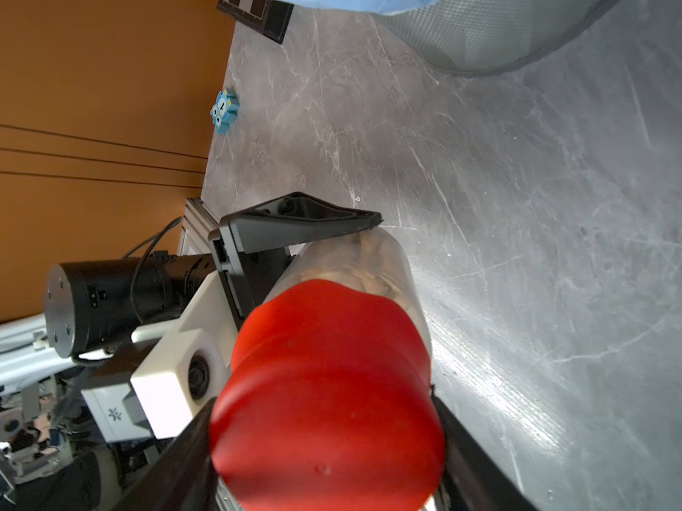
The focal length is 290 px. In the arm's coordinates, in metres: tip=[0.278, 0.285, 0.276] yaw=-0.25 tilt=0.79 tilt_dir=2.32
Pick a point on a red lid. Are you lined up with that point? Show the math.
Red lid: at (322, 398)
Going straight down, the gripper lands at: (326, 412)
Gap right in the image ≈ 0.016 m
Gap up in the image ≈ 0.019 m
Image right, in the arm's axes = (cos(yaw), sin(yaw)) = (cos(-0.25), sin(-0.25)) = (0.969, -0.247)
Image up, in the arm's axes = (-sin(yaw), cos(yaw)) = (0.247, 0.969)
Move = gap right × image right + gap up × image up = 0.016 × (0.969, -0.247) + 0.019 × (0.247, 0.969) = (0.020, 0.014) m
Goal = tip + move = (0.278, 0.285) + (0.020, 0.014) = (0.298, 0.299) m
Distance to move = √(0.020² + 0.014²) = 0.024 m
Lined up (within 0.02 m)? 0.024 ≥ 0.02, so no
